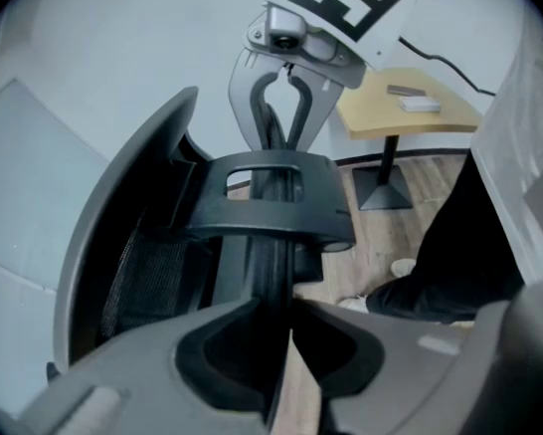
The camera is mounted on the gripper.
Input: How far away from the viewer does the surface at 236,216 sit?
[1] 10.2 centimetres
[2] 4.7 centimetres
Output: [1] 10.2 centimetres
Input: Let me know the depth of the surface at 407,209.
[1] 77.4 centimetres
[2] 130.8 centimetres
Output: [1] 77.4 centimetres
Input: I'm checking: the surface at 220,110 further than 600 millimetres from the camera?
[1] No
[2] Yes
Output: [2] Yes
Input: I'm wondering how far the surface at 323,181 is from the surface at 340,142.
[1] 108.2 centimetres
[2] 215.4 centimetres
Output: [1] 108.2 centimetres
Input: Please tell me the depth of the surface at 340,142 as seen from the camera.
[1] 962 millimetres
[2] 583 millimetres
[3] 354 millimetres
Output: [1] 962 millimetres
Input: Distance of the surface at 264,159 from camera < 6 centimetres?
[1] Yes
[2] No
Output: [2] No
